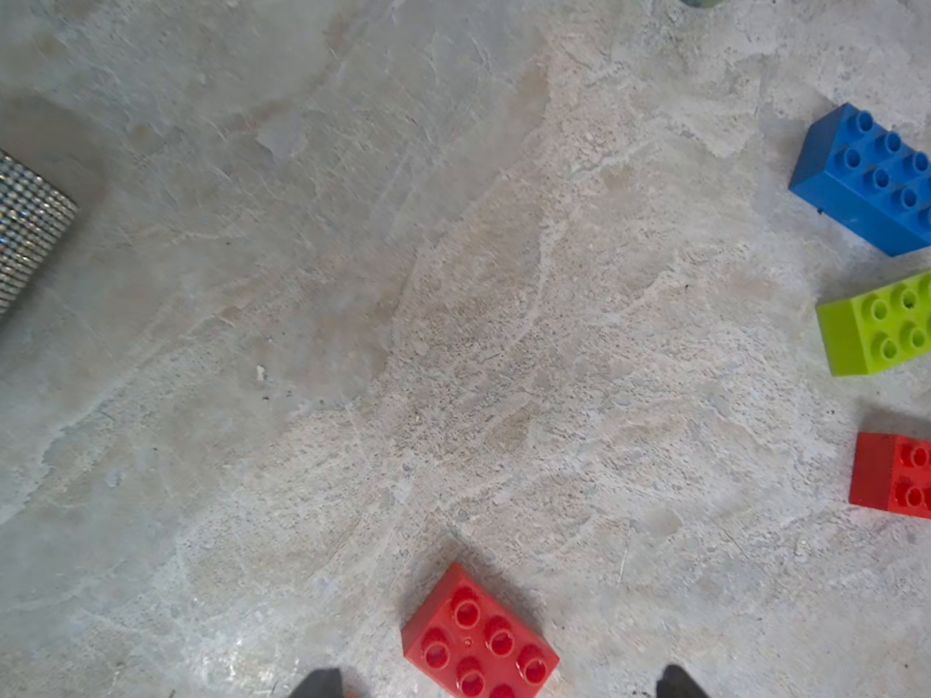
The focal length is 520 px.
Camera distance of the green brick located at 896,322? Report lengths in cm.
21.8 centimeters
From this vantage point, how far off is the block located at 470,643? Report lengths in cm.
17.5 centimeters
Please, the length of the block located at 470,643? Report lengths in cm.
4.9 centimeters
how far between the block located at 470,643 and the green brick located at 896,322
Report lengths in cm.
21.2 centimeters
